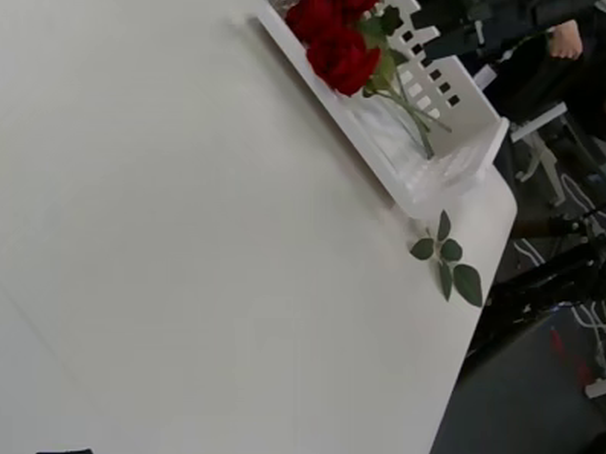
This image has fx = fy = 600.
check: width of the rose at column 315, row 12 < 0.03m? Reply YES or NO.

NO

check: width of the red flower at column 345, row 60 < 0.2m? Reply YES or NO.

YES

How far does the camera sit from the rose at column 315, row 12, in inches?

30.1in

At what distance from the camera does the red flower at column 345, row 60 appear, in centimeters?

73.9cm

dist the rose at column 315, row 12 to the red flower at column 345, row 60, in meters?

0.081m

